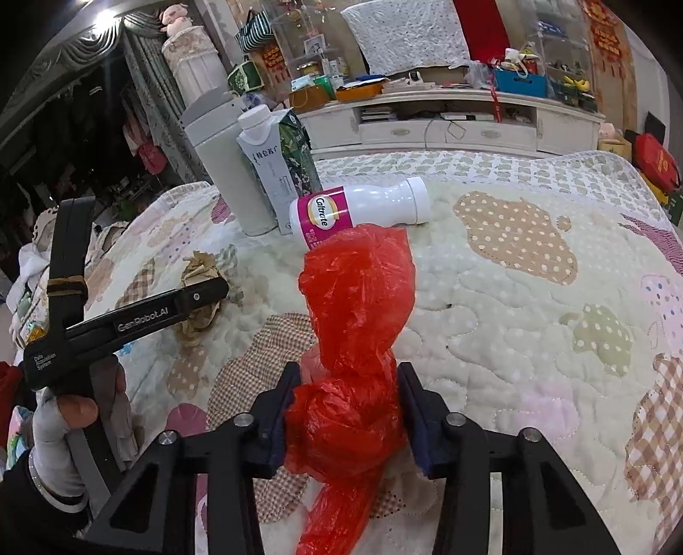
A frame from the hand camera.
[request] Could you check which is nearer to the camera, pixel column 494, row 338 or pixel column 197, row 213?
[reply] The nearer one is pixel column 494, row 338.
[request] How much distance lies between pixel column 297, row 479 and pixel column 197, row 213, point to point?
[reply] 40.4 cm
[request] I'm wondering how far pixel column 494, row 338 is from pixel column 252, row 136.
[reply] ~23.1 cm
[request] What distance separates pixel column 297, row 479 from the camera?
[reply] I'd estimate 10.9 cm.
[request] What's the camera depth reading for pixel column 312, row 378?
[reply] Close to 10.2 cm.
[request] What's the camera depth reading for pixel column 138, row 171?
[reply] Roughly 225.2 cm from the viewpoint.
[request] camera to pixel column 252, row 136 distance pls
[reply] Looks like 18.0 cm.
[request] Work out how far pixel column 372, row 495 is from the camera's viewpoint.
[reply] Close to 9.0 cm.
